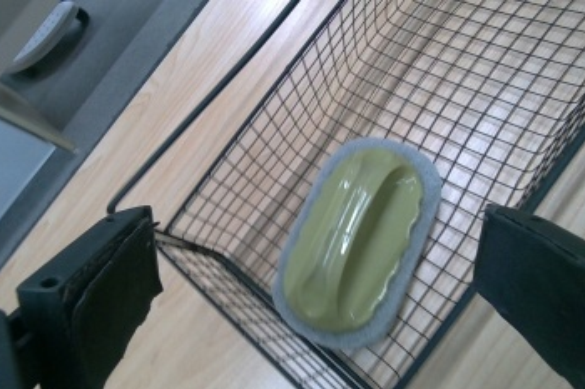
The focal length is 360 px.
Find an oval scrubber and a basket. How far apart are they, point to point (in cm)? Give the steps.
Oval scrubber: pixel (353, 247), depth ≈ 20.2 cm
Basket: pixel (483, 79), depth ≈ 24.9 cm
Difference in the image plane ≈ 14.9 cm
Depth difference = 24.9 - 20.2 = 4.7 cm
Distance = sqrt(difference in the image plane^2 + depth difference^2) = sqrt(14.9^2 + 4.7^2) = 15.6 cm
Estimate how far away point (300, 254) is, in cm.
21.1
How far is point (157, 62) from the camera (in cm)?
135.2
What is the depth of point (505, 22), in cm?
25.6
